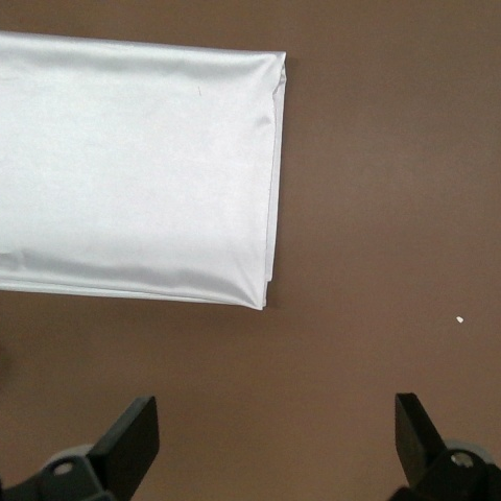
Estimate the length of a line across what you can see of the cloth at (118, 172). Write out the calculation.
True size ≈ 34.8 cm
Opposite edges: (109, 295), (128, 43)
Size in pixels = √((128 - 109)² + (295 - 43)²) = 253 px
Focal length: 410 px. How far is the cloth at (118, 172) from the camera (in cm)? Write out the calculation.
Distance from the camera = focal length × true size / size in pixels = 410 × 34.8 / 253 = 56.4 cm
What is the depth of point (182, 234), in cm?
56.9
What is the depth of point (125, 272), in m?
0.572
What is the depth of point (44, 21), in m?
0.542
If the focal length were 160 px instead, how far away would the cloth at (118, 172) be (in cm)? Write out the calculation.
Distance from the camera = focal length × true size / size in pixels = 160 × 34.8 / 253 = 22.0 cm
